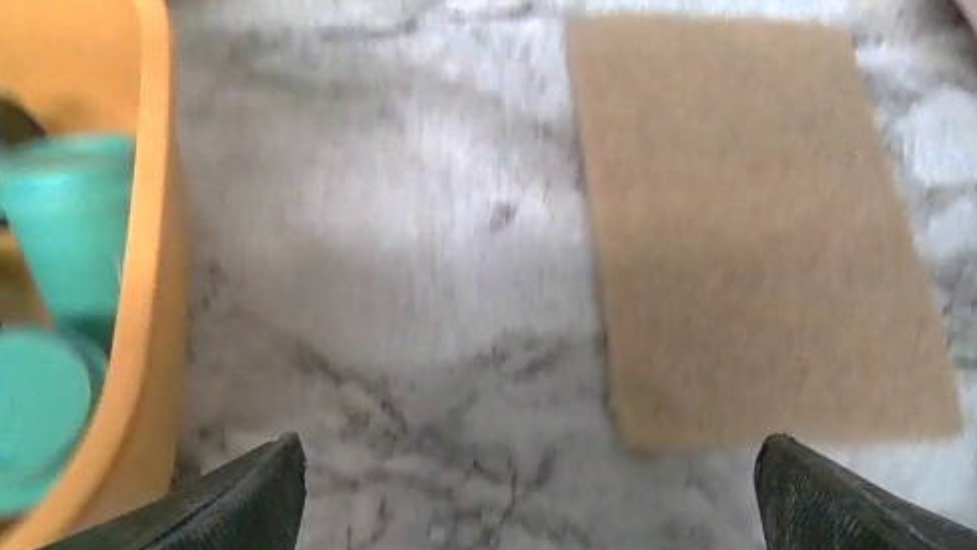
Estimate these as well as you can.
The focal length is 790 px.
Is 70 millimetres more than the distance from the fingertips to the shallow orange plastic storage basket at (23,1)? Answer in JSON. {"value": false}
